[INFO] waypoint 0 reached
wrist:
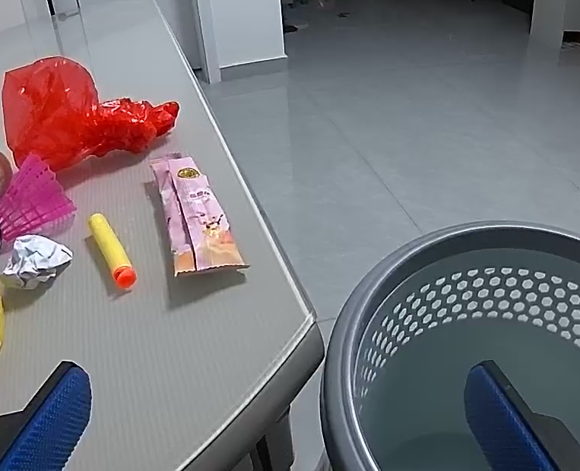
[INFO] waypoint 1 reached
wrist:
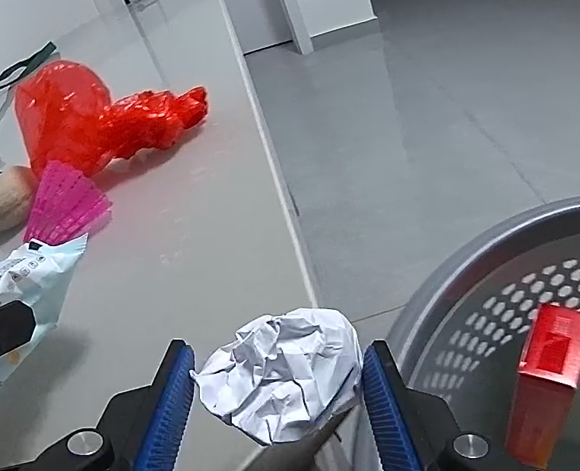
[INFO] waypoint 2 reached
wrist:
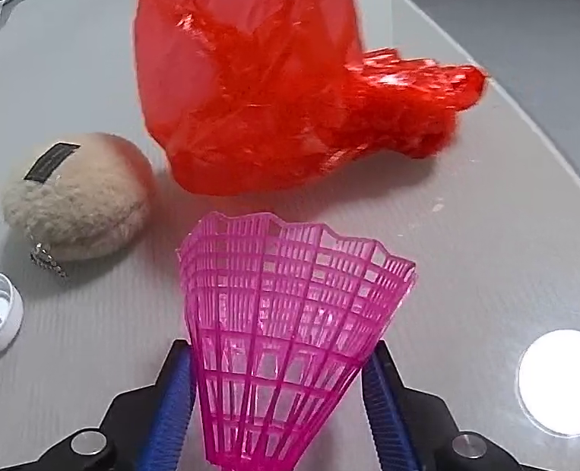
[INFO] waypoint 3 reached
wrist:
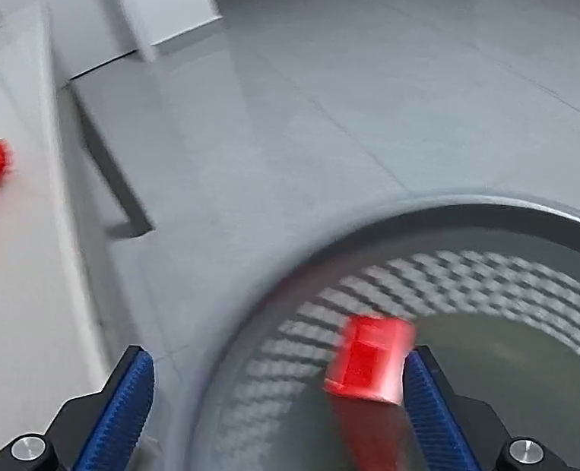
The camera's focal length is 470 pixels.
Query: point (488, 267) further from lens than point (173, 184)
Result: No.
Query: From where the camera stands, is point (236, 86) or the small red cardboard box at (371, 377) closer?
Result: The small red cardboard box at (371, 377).
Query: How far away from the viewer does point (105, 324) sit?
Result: 22.2cm.
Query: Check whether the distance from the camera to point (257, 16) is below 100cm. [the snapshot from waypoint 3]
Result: No.
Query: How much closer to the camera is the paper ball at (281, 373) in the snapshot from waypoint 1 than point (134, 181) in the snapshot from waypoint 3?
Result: 142.5cm.
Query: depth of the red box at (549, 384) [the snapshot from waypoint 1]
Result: 20.7cm.
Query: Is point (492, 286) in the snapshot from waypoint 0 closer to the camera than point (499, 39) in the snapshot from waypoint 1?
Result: Yes.
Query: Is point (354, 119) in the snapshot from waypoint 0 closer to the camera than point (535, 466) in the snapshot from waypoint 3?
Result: No.
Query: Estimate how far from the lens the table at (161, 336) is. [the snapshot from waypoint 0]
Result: 23.4cm.
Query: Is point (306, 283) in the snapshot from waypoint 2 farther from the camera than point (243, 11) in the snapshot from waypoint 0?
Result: No.
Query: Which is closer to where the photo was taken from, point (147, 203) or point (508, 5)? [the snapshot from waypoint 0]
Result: Point (147, 203).
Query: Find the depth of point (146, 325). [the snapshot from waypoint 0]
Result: 24.0cm.
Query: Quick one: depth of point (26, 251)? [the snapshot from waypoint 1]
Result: 19.2cm.
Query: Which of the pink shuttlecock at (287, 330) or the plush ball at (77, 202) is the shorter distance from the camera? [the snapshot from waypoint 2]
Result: The pink shuttlecock.
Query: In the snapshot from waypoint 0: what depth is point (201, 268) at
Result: 25.0cm.
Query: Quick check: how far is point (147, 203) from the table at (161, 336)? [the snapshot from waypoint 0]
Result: 12.3cm.
